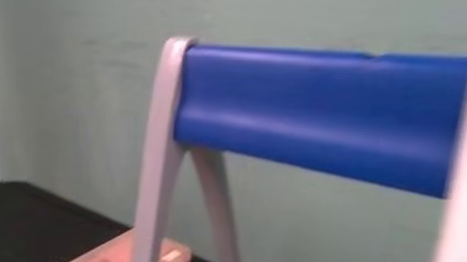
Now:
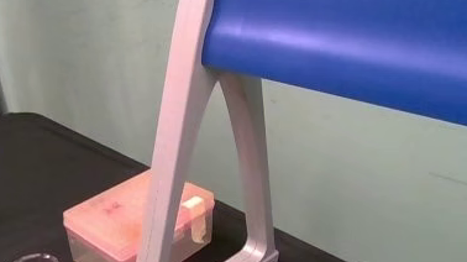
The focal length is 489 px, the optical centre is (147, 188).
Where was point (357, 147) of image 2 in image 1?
[318, 204]
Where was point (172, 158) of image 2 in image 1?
[152, 216]
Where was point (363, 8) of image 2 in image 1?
[290, 98]
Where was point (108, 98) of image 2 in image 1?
[90, 165]
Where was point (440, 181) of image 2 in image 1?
[392, 231]
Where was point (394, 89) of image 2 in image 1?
[317, 157]
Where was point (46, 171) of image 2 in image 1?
[37, 234]
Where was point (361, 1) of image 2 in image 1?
[288, 93]
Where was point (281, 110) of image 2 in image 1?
[249, 173]
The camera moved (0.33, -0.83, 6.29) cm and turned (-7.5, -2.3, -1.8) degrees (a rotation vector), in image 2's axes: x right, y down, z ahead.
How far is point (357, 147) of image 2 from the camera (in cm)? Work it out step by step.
Same point in image 1: (318, 204)
Lens distortion: small
Corrected for the turn = (318, 204) rotated by (7.5, 2.3, 1.8) degrees = (341, 145)
Disparity in x = 341 - 357 = -16 px
Pixels from centre = 341 - 147 = 194 px
Depth = (focal length · move right - pixels from centre · move ahead) / disparity = (489 · 0.33 - 194 · 6.29) / (-16) = (161.37 - 1220.26) / (-16) = -1058.89 / (-16) = 66.2 cm
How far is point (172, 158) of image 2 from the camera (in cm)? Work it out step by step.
Same point in image 1: (152, 216)
Lens distortion: small
Corrected for the turn = (152, 216) rotated by (7.5, 2.3, 1.8) degrees = (172, 152)
Disparity in y = 152 - 158 = -6 px, too small to triangulate
Estimated depth ≈ 30.2 cm
